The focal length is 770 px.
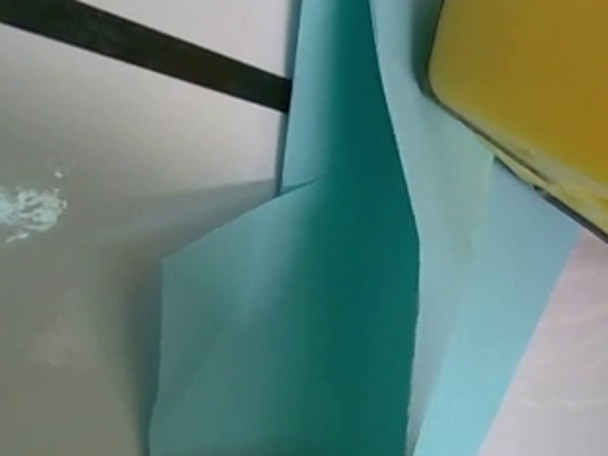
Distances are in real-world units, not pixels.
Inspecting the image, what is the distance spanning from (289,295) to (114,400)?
0.025 m

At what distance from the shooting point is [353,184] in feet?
0.327

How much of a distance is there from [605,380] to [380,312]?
0.124 m

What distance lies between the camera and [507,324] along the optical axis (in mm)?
143

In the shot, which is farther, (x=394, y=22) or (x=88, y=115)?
(x=394, y=22)

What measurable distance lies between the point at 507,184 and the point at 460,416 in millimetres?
42

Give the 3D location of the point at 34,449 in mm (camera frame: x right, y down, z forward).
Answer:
(-24, 20, 71)

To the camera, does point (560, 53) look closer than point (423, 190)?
Yes

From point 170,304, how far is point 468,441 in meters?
0.077

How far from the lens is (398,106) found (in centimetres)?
10.0

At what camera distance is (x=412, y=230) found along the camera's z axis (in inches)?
4.18

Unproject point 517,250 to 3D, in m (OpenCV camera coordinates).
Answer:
(0.041, 0.004, 0.144)

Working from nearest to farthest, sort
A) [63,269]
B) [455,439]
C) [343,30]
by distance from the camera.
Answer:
1. [63,269]
2. [343,30]
3. [455,439]

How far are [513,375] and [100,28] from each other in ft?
0.358

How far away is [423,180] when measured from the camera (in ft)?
0.347

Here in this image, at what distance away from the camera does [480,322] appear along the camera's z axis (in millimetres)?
134

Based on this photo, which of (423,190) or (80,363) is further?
(423,190)

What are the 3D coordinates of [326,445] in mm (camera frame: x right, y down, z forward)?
(3, 27, 97)

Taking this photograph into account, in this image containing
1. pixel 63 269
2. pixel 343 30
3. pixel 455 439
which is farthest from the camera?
pixel 455 439

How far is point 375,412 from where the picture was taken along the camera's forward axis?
10.1 cm

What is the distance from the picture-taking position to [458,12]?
93 millimetres

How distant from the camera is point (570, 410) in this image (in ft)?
0.591
